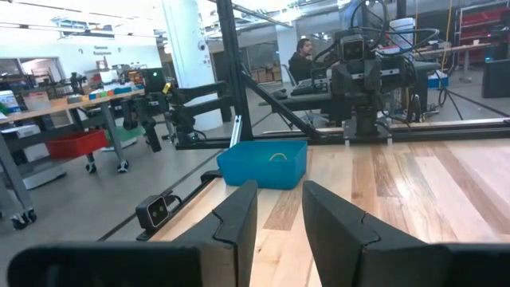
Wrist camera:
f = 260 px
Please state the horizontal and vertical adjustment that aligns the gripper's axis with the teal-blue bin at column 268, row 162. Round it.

1 centimetre to the right and 16 centimetres down

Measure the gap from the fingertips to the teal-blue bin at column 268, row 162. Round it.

about 41 centimetres

